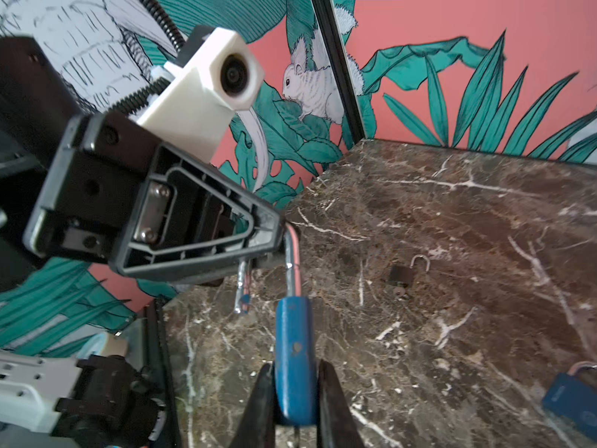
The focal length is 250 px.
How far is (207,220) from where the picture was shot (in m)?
0.14

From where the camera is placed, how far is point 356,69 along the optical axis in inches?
26.91

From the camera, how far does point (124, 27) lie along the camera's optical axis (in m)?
0.46

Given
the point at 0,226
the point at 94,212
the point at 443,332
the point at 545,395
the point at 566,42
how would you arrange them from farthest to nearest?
the point at 566,42 > the point at 443,332 > the point at 545,395 > the point at 0,226 > the point at 94,212

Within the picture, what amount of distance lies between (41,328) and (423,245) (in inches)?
31.64

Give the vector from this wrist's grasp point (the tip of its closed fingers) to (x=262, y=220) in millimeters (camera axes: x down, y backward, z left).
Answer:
(-55, -15, 13)

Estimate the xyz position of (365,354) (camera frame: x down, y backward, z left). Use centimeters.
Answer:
(16.6, -33.7, -9.0)

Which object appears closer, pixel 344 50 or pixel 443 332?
pixel 443 332

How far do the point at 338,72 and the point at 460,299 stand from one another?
61.6 centimetres

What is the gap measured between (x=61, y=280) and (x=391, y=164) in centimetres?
78.0

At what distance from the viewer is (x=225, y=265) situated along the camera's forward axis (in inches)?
4.55

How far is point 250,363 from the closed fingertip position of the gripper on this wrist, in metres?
0.35

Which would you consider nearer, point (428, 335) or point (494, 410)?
point (494, 410)

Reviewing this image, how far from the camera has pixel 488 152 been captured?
0.53 m

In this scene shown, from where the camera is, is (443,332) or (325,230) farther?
(325,230)

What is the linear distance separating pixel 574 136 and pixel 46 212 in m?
0.65

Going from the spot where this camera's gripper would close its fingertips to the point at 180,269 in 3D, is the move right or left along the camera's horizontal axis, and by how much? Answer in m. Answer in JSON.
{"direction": "left", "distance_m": 0.053}

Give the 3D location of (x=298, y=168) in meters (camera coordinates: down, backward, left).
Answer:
(-0.151, -0.751, 0.000)

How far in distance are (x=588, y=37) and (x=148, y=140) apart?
1.821ft

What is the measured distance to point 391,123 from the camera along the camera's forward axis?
2.276 feet

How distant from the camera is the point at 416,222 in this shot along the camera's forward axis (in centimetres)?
45.9

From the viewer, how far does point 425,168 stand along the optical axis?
551mm

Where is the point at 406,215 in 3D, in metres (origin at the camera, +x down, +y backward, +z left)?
(-0.013, -0.480, -0.205)

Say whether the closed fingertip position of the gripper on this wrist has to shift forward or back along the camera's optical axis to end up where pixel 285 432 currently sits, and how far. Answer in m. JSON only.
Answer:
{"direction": "back", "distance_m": 0.031}

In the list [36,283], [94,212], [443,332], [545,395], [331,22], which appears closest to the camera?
[94,212]

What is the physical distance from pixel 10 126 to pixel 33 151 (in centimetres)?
1.4

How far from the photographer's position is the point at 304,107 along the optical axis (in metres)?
0.70
